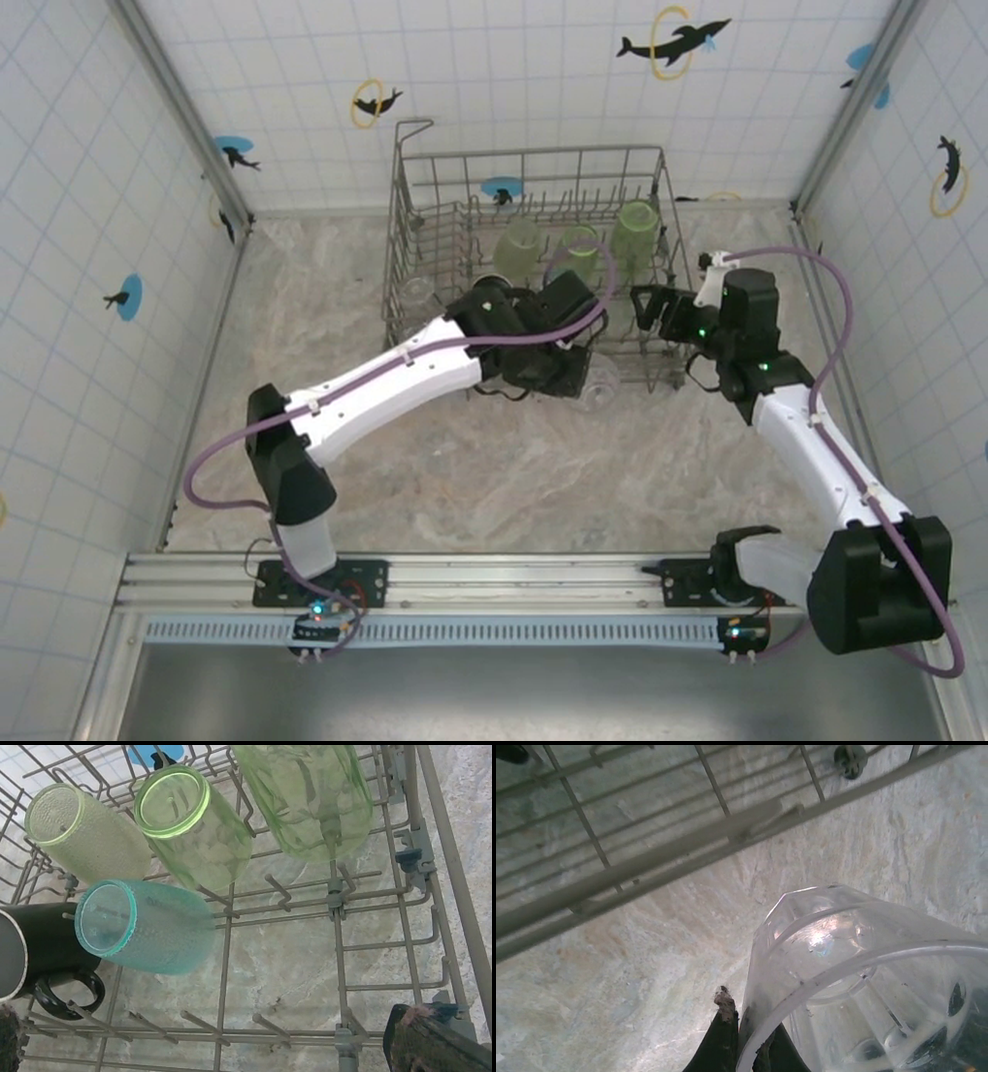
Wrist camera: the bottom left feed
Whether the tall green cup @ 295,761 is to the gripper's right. yep
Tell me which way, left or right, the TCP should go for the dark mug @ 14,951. left
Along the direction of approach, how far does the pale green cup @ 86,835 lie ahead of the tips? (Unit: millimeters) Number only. 235
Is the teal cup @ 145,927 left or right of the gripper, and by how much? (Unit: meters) left 0.035
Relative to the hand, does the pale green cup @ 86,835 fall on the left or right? left
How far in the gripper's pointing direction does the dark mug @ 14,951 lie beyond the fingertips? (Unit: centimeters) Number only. 18.3
